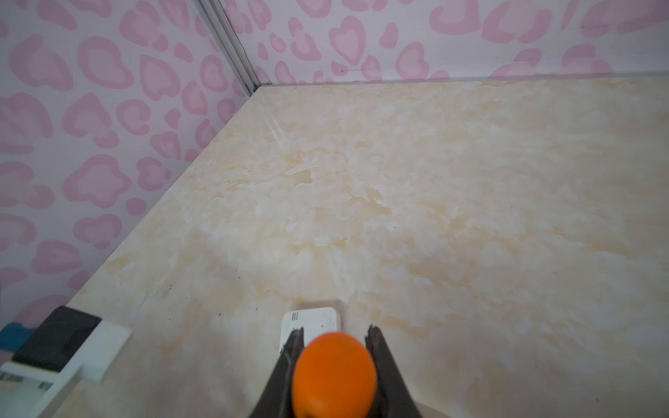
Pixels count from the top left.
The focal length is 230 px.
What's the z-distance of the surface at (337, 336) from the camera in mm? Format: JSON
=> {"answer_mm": 71}
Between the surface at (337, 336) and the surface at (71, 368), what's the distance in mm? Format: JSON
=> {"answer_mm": 177}
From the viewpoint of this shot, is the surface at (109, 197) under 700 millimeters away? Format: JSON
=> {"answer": true}
